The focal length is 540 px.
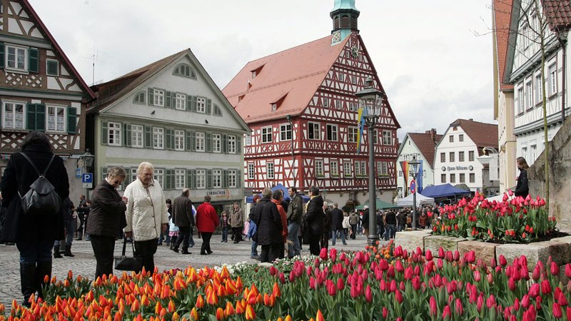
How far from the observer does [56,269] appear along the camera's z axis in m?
9.83

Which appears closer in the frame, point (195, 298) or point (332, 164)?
point (195, 298)

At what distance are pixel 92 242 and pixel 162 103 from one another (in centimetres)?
2639

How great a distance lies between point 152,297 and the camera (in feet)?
13.2

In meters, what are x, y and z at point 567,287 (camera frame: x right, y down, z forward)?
(1.76, 0.79, 3.40)

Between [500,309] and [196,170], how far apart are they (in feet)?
104

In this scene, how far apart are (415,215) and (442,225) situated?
15005 millimetres

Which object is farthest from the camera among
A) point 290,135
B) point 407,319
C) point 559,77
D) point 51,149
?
point 290,135

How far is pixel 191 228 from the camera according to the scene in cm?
1507

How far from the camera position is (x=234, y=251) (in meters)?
15.6

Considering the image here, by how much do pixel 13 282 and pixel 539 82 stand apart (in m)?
19.5

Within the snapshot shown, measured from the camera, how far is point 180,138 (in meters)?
33.2

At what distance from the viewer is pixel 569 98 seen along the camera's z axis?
17844 millimetres

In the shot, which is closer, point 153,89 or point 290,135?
point 153,89

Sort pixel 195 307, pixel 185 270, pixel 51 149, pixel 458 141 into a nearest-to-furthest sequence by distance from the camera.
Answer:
1. pixel 195 307
2. pixel 185 270
3. pixel 51 149
4. pixel 458 141

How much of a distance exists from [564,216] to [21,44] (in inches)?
947

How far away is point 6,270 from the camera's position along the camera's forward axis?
9.66 meters

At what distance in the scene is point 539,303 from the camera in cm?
312

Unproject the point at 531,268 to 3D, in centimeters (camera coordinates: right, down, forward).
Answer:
(242, 106, 536)

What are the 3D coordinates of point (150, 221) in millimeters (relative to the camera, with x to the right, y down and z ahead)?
(-1711, 772, 6887)

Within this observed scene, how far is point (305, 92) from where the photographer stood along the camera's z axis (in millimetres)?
43031

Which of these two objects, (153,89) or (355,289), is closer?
(355,289)

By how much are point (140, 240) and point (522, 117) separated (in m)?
20.9
